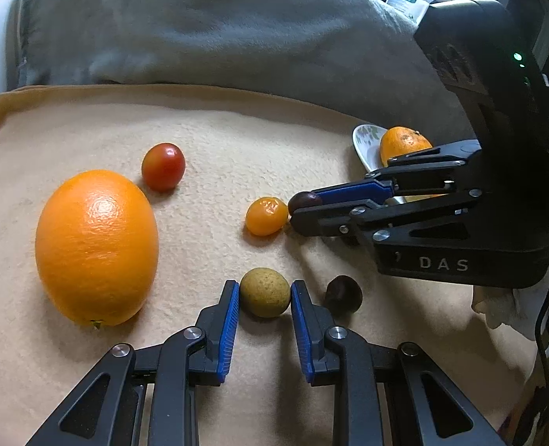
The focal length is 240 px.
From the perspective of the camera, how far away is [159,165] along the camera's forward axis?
5.35 inches

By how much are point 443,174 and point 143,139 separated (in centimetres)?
22.2

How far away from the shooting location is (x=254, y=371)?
0.332 feet

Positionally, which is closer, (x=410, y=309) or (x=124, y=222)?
(x=124, y=222)

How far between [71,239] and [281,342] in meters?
0.109

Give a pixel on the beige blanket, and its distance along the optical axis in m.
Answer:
[211,122], 0.210 m

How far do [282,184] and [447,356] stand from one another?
0.651 ft

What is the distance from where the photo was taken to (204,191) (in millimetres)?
162

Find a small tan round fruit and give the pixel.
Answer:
(265, 294)

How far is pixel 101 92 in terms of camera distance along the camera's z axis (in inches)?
7.13

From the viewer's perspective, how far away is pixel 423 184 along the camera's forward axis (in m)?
0.127

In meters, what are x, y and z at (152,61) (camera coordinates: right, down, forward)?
(-0.120, -0.163, 0.178)

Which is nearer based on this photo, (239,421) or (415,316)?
(239,421)

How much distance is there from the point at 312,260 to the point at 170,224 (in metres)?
0.093

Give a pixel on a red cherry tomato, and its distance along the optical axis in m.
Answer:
(163, 166), 0.137 m

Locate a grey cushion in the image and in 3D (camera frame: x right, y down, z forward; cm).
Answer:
(231, 24), at (-3.9, -19.2, 17.1)

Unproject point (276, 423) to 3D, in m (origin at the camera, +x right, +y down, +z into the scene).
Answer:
(0.002, 0.097, 0.086)

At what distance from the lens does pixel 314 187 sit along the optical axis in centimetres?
20.0

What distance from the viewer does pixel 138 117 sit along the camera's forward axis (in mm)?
185

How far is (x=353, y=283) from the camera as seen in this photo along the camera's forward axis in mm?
133

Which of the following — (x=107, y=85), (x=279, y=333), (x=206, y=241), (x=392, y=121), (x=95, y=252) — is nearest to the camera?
(x=95, y=252)
